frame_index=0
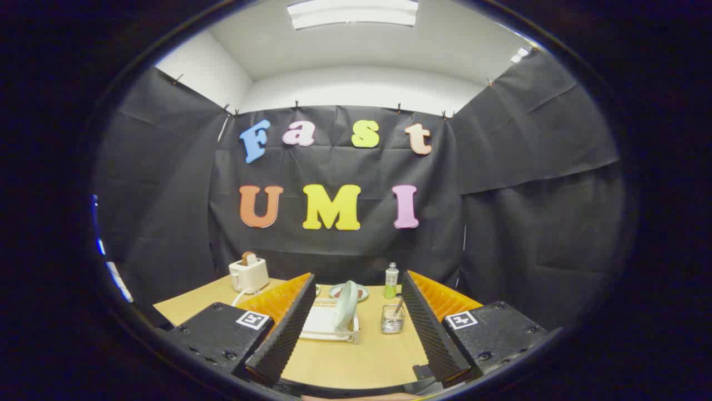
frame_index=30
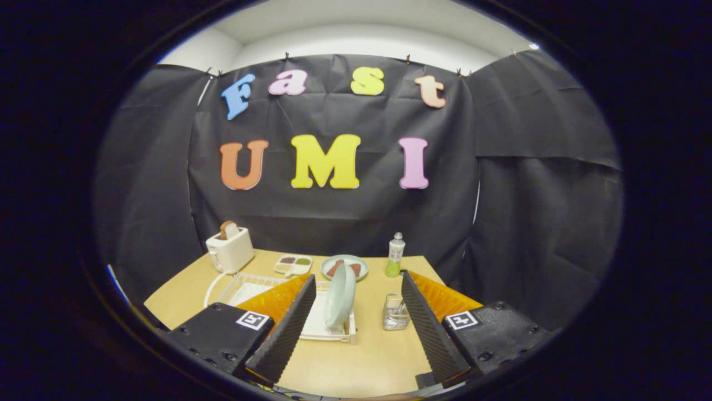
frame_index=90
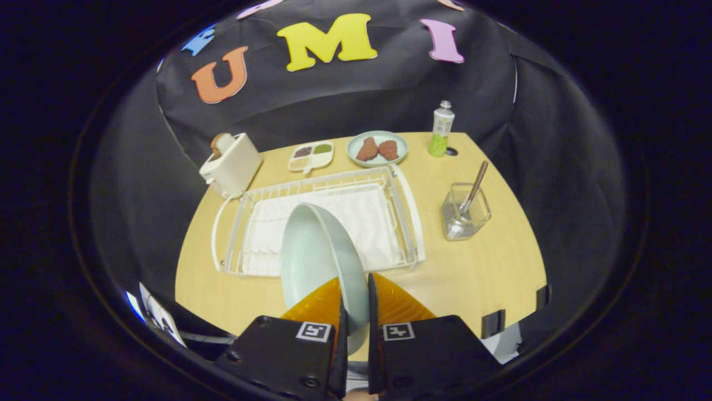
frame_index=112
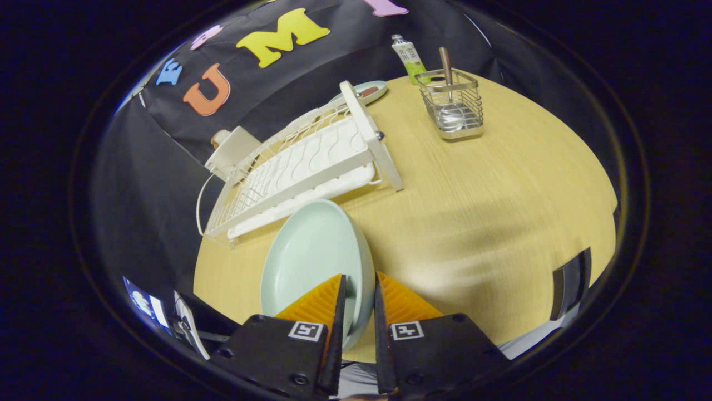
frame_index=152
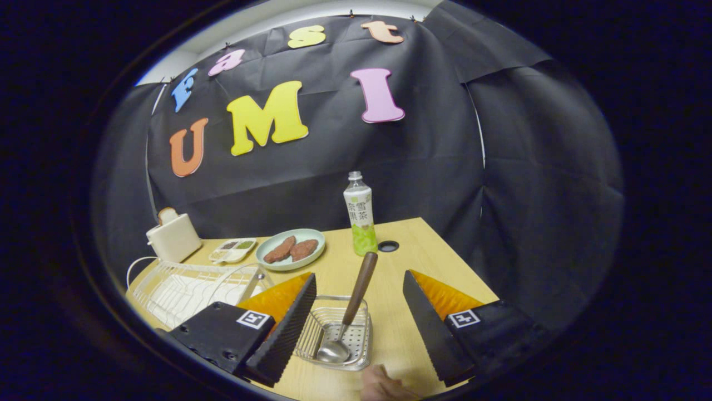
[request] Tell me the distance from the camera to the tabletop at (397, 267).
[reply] 33.1 centimetres
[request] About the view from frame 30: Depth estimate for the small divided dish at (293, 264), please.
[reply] 71.0 centimetres
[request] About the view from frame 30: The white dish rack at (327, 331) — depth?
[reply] 35.0 centimetres
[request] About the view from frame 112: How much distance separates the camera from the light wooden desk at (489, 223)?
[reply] 14.6 centimetres
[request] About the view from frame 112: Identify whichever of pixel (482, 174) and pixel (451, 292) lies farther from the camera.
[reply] Pixel (482, 174)
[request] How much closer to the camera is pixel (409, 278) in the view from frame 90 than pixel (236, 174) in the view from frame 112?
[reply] 7.8 centimetres
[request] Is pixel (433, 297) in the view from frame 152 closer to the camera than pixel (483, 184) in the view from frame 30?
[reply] Yes
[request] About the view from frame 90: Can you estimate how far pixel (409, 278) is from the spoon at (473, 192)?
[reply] 23.4 centimetres
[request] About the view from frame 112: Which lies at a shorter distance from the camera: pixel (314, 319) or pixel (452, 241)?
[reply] Pixel (314, 319)
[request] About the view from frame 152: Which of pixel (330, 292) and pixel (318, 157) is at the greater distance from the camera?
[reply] Pixel (318, 157)
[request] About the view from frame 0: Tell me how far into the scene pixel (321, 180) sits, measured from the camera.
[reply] 106.1 centimetres
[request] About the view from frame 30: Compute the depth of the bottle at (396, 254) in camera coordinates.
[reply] 65.9 centimetres
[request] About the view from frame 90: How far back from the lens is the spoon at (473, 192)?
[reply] 30.5 centimetres
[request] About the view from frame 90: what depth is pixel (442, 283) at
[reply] 30.0 centimetres
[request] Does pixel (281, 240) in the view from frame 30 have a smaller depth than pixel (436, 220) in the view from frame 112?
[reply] No
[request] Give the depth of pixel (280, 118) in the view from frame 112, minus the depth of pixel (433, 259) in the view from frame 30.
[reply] -33.0 centimetres
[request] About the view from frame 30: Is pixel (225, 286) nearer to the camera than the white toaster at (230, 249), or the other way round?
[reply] Pixel (225, 286)
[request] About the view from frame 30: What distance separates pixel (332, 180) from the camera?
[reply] 86.3 centimetres
